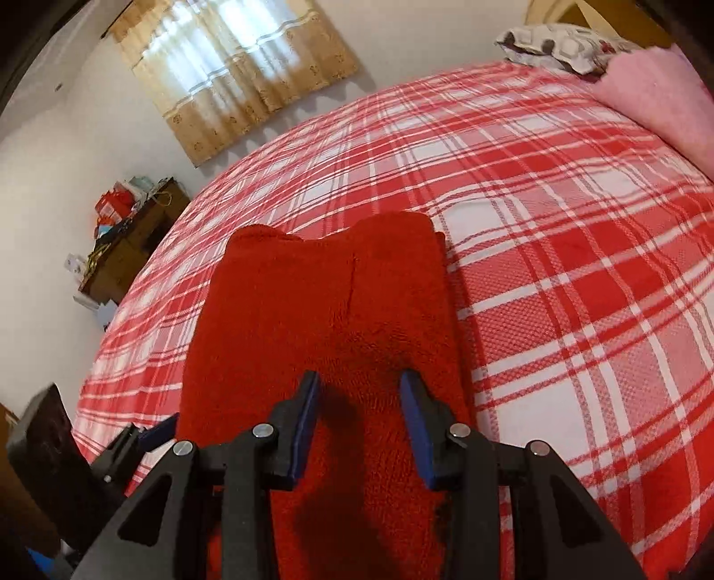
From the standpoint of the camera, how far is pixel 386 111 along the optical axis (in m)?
0.539

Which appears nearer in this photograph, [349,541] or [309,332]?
[349,541]

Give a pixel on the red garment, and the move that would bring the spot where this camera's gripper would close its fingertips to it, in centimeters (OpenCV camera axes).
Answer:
[321,312], offset (-2.5, -3.3, 3.8)

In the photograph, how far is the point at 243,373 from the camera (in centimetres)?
16.0

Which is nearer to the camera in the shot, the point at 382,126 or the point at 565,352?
the point at 565,352

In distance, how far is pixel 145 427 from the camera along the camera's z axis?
23.9 cm

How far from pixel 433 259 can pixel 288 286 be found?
0.103 m

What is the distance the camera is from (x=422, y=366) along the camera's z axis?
13.0cm

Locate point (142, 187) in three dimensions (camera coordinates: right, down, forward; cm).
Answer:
(-204.6, -112.1, 176.0)

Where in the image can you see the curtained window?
[232, 67]

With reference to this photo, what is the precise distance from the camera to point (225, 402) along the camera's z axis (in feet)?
0.500

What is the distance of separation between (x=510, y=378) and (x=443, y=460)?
0.256ft

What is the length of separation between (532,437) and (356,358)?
0.100 meters

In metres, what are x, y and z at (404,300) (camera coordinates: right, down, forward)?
(0.025, -0.004, 0.153)

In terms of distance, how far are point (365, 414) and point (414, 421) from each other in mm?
40

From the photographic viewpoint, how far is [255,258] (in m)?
0.223

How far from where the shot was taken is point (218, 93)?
1324 mm

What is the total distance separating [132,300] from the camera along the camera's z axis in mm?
567

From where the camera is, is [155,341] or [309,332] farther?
[155,341]
